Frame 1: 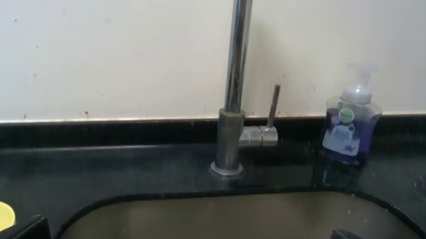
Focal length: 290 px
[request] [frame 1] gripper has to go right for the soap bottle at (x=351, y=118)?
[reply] yes
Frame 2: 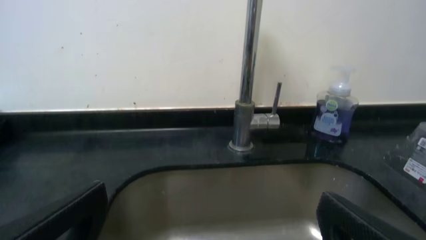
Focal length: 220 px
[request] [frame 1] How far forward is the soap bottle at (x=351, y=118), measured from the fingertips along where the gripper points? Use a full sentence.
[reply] The remaining forward travel before the fingers are even with the soap bottle at (x=351, y=118) is 346 mm.
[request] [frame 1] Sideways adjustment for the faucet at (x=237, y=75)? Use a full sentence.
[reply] Lining my fingers up with the faucet at (x=237, y=75) takes a sideways move of 60 mm right.
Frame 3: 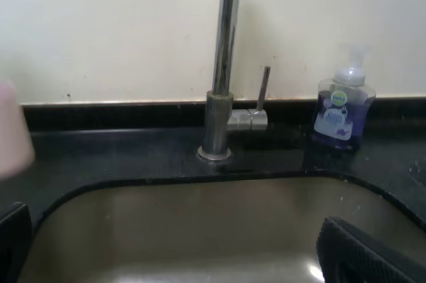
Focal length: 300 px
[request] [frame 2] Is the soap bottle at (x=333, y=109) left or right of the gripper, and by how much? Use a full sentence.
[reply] Measured left/right from the fingertips, the soap bottle at (x=333, y=109) sits 248 mm right.
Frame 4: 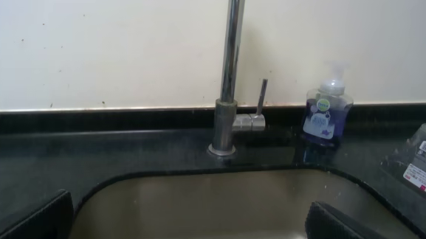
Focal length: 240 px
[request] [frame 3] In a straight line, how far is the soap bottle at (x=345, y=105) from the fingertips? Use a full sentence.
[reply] Measured from the fingertips, the soap bottle at (x=345, y=105) is 444 mm away.
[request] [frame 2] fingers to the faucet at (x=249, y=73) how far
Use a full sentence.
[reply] The separation between the fingertips and the faucet at (x=249, y=73) measures 315 mm.
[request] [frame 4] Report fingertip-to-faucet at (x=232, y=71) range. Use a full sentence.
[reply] The gap from the gripper tips to the faucet at (x=232, y=71) is around 315 mm.
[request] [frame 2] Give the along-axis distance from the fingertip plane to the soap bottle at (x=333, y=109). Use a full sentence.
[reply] The approach depth from the fingertips to the soap bottle at (x=333, y=109) is about 347 mm.
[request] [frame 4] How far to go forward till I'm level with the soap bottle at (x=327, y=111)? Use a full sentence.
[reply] Along where the gripper points, the separation between its tips and the soap bottle at (x=327, y=111) is 344 mm.
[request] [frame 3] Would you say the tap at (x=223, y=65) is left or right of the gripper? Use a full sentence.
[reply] For alignment with the tap at (x=223, y=65), the direction of travel is right.
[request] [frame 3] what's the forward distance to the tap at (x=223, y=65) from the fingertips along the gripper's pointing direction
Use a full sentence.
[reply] Along the tool axis, the tap at (x=223, y=65) sits beyond the tool tip by 304 mm.
